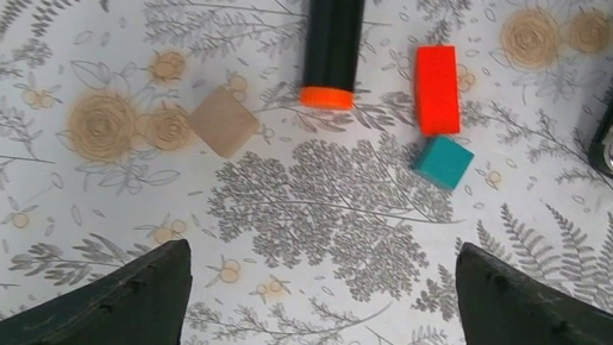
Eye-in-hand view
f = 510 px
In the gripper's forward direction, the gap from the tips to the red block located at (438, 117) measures 0.153 m.
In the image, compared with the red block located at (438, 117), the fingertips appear lower.
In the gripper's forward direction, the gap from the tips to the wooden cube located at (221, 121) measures 0.137 m.
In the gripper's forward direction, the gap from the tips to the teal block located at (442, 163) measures 0.126 m.
